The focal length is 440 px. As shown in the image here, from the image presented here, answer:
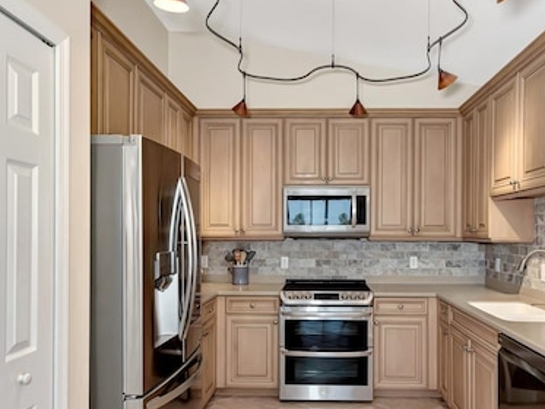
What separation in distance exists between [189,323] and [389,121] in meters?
2.58

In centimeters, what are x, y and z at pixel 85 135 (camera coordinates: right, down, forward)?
(-71, -26, 178)

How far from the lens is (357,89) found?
13.1 ft

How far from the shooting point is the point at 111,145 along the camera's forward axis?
190 centimetres

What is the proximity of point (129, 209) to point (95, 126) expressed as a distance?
2.48 ft

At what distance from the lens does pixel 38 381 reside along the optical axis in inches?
58.6

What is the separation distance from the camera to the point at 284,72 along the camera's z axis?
4103 mm

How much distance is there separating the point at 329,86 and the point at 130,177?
2.63 meters

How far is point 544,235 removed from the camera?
288 cm

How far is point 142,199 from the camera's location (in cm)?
188

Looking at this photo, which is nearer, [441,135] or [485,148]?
[485,148]

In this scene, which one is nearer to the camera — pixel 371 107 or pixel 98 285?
pixel 98 285

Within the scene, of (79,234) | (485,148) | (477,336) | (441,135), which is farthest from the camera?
(441,135)

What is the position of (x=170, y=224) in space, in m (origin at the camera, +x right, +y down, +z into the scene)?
(-0.46, 0.10, 2.08)

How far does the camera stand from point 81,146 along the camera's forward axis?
5.72ft

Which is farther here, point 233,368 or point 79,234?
point 233,368

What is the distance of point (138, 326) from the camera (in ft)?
5.99

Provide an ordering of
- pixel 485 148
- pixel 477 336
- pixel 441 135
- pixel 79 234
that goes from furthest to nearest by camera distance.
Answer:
1. pixel 441 135
2. pixel 485 148
3. pixel 477 336
4. pixel 79 234

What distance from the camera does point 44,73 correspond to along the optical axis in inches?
62.1

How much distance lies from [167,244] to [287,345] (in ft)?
6.04

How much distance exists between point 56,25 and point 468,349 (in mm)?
2756

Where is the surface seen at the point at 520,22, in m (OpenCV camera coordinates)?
(1.47, -1.07, 2.54)

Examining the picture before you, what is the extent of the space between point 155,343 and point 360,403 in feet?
7.13
